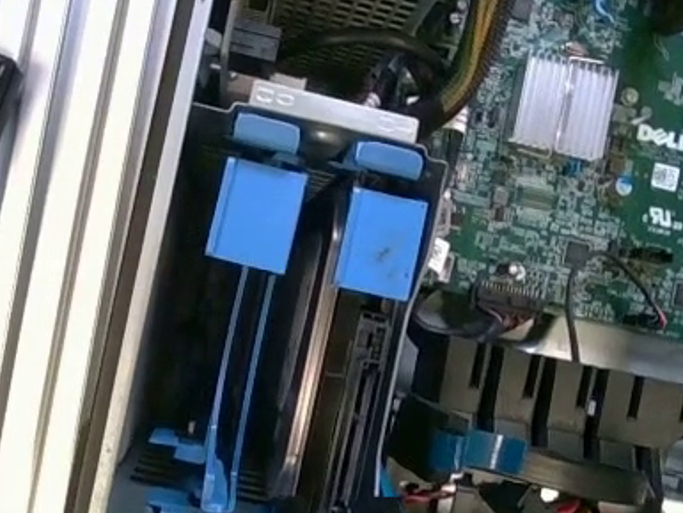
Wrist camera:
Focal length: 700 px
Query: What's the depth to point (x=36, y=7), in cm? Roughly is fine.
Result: 33 cm
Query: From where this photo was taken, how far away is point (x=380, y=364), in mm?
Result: 191 mm
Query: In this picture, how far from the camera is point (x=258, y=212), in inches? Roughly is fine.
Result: 7 in
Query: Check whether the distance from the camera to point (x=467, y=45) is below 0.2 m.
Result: No
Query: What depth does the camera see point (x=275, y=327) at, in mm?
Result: 216 mm
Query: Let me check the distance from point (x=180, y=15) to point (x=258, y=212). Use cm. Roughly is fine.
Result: 5 cm
